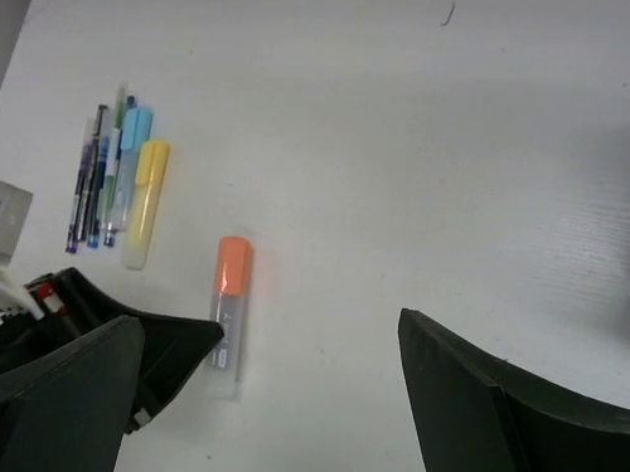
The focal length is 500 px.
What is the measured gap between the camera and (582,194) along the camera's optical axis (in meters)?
0.30

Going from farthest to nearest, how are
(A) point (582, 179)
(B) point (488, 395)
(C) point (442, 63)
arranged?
(C) point (442, 63)
(A) point (582, 179)
(B) point (488, 395)

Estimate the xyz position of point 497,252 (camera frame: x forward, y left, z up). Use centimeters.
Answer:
(31.2, -11.2, -1.0)

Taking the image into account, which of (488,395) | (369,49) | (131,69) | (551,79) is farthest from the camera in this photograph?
(131,69)

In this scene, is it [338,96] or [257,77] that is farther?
[257,77]

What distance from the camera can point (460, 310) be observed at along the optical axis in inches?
12.34

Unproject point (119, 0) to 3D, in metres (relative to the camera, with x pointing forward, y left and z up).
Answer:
(0.531, 0.210, 0.253)

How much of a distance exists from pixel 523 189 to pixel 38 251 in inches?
18.03

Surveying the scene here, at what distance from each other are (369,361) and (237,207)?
0.16 m

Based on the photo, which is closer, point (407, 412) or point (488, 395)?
point (488, 395)

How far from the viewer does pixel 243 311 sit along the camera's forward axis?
379mm

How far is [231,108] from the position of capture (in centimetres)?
42.9

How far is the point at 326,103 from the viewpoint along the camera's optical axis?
38.9cm

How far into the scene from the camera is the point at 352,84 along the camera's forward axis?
15.08 inches

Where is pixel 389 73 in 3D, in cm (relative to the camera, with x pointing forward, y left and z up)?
(37.1, -5.4, 11.8)

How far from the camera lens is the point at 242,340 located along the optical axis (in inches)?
14.74

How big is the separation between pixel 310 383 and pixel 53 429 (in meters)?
0.27

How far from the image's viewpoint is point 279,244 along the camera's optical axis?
37.9cm

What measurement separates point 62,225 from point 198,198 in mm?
173

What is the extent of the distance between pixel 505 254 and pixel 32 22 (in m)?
0.61

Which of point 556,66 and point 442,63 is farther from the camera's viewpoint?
point 442,63

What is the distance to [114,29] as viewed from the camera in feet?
1.72

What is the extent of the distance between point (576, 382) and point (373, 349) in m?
0.12
